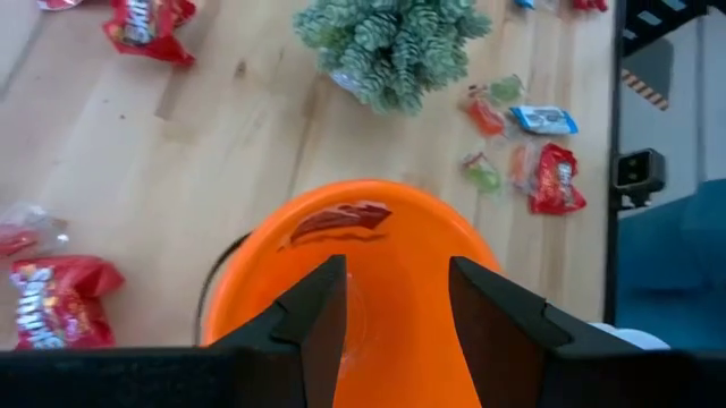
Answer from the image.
Is the red packet at x=61, y=282 on the gripper's right or left side? Answer: left
What's the forward offset of the red packet at x=61, y=282 from the fingertips along the tool axis? Give it in centimetres. Answer: 10.1
Determine the axial distance between the fingertips and the orange bucket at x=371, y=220. Give it in centimetres. Answer: 12.0
